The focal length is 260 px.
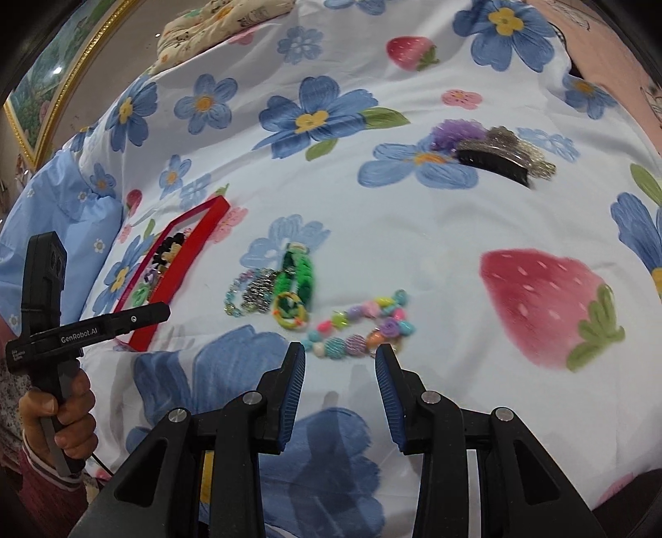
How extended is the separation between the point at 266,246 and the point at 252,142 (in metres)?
0.379

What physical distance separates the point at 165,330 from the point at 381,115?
1.560 feet

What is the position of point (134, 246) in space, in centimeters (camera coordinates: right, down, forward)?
(-55.9, -10.4, 53.6)

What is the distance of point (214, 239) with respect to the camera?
35.0 cm

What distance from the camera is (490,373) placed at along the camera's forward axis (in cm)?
11.8

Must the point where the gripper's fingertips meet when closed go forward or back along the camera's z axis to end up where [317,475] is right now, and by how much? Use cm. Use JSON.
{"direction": "back", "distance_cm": 1.8}

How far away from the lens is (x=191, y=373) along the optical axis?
0.586 feet

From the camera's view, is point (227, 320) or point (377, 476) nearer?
point (377, 476)

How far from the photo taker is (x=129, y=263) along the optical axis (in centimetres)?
49.8

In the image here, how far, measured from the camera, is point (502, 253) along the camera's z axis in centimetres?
15.9

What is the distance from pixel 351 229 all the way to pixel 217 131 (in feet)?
1.737

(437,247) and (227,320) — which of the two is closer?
(437,247)

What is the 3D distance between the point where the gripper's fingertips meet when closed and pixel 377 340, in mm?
39

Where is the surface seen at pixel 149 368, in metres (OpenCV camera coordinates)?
(-0.185, 0.083, 0.193)

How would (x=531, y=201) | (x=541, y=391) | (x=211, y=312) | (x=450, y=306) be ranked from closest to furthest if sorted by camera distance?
(x=541, y=391), (x=450, y=306), (x=531, y=201), (x=211, y=312)

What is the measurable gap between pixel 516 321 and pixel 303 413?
14.4cm

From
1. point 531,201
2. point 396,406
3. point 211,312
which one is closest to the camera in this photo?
point 396,406

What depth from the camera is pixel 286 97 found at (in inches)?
18.36

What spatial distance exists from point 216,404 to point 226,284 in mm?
142

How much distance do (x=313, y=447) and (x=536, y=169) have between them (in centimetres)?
32.7

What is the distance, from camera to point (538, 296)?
0.125 m

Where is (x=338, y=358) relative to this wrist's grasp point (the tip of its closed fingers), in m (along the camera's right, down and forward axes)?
(0.000, 0.012, 0.034)

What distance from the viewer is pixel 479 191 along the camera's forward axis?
0.200 m

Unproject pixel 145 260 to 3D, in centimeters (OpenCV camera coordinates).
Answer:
(-40.4, -4.9, 42.7)

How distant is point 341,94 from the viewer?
1.473ft

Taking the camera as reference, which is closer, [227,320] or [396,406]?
[396,406]

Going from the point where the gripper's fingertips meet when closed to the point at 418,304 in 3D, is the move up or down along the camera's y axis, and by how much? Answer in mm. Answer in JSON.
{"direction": "up", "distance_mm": 23}
